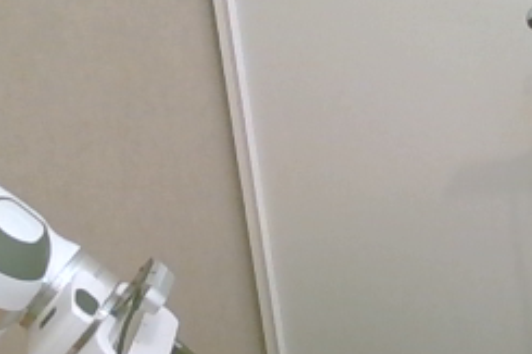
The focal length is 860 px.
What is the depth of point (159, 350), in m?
0.784
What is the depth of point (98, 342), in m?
0.698
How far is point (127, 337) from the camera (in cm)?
76.5
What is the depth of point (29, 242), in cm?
66.2
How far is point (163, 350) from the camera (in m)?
0.792
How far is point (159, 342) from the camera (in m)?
0.799
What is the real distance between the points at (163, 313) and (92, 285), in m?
0.129
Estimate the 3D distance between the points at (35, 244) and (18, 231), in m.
0.016
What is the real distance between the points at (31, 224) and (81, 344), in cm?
10.4
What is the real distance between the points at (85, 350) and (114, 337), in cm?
5.1
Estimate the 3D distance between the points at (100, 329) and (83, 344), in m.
0.021
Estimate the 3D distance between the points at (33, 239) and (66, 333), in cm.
8.1
